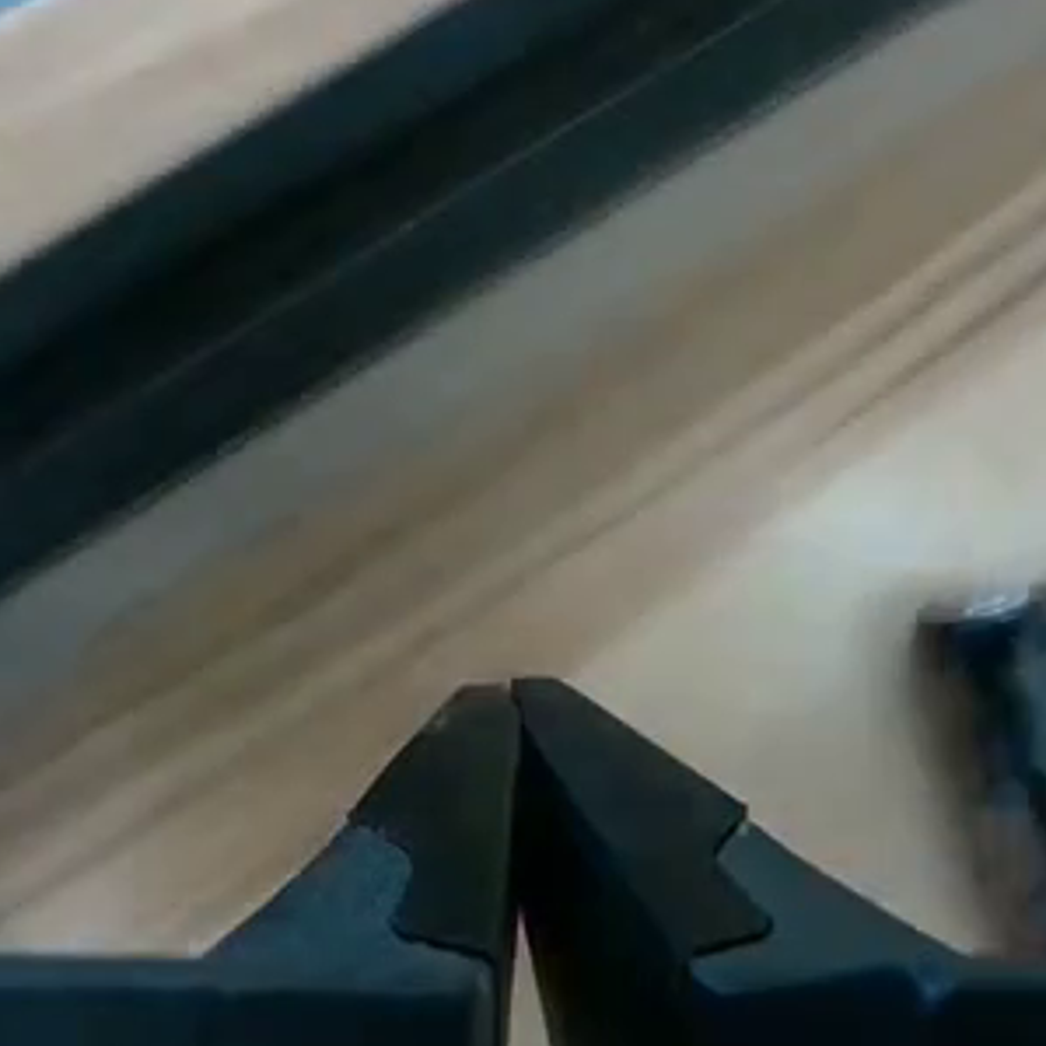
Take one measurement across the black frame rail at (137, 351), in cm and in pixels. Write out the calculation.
Real size ≈ 2.3 cm
Endpoints: (68, 238), (207, 464)
Apparent size = √((207 − 68)² + (464 − 238)²) = 265 px
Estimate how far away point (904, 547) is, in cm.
11.3
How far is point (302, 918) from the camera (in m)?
0.061
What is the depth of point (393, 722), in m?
0.108
